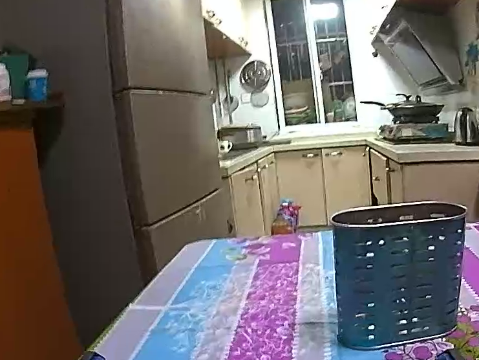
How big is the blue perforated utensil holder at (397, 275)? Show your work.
True size ≈ 16.0 cm
Edges: (398, 204), (405, 344)
Size in pixels = √((405 - 398)² + (344 - 204)²) = 140 px
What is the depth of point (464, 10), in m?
1.805
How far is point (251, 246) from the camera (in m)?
0.821
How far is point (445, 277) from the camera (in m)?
0.396
